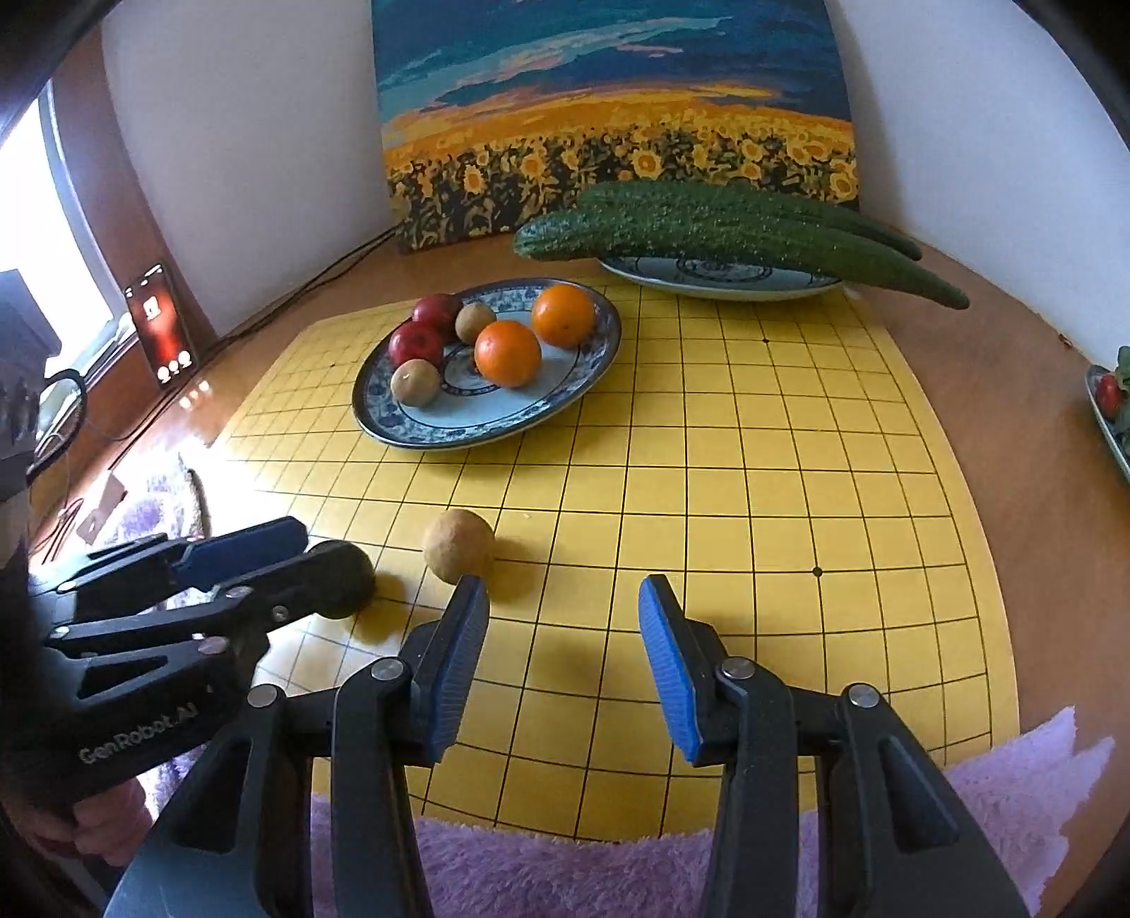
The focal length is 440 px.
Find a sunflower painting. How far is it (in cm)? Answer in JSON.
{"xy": [512, 106], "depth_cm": 31.2}
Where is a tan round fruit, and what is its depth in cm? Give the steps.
Position in the image: (460, 540)
Edge pixels: (423, 554), (494, 535)
Span in pixels = √((494 - 423)² + (554 - 535)²) = 73 px
Real span ≈ 2.5 cm
Distance = focal length · real span / span in pixels = 440 · 2.5 / 73 = 15.1 cm
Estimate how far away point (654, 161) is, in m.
0.326
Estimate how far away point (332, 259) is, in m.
0.464
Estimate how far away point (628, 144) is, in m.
0.320
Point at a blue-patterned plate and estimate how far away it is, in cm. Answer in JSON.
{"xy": [472, 412], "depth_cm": 20.3}
